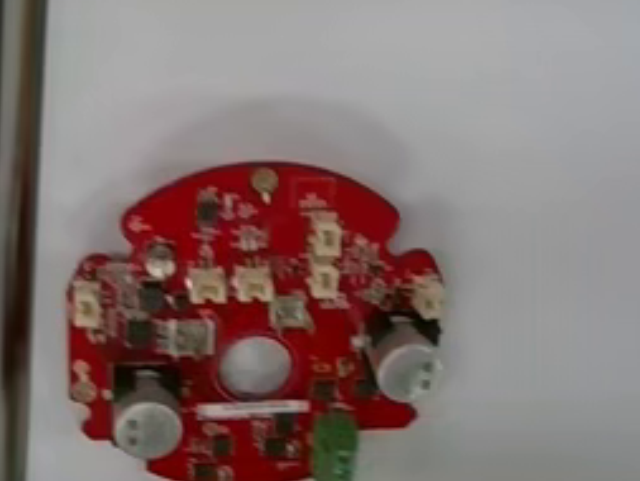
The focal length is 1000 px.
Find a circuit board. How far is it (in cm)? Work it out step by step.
Position in the image: (256, 320)
Opposite edges: (70, 309), (438, 341)
Size in the image = √((438 − 70)² + (341 − 309)²) = 369 px
Physical size ≈ 8.8 cm
Depth = focal length × physical size ÷ size in the image = 1000 × 8.8 ÷ 369 = 23.8 cm
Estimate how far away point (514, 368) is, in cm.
26.4
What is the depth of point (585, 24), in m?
0.246
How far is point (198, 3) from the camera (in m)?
0.232
